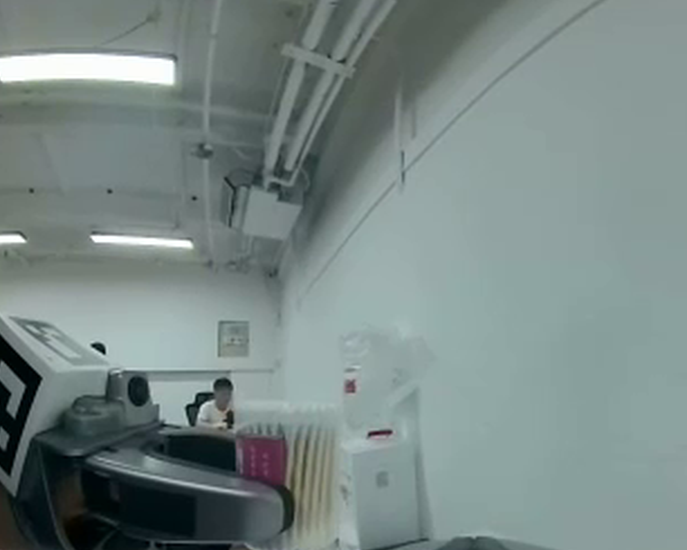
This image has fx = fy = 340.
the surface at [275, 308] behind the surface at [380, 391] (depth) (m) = 4.2
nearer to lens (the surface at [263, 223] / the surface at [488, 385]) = surface at [488, 385]
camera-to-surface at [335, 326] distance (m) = 2.5
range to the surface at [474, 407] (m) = 0.9
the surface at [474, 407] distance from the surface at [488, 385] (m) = 0.1
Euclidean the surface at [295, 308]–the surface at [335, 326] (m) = 1.7
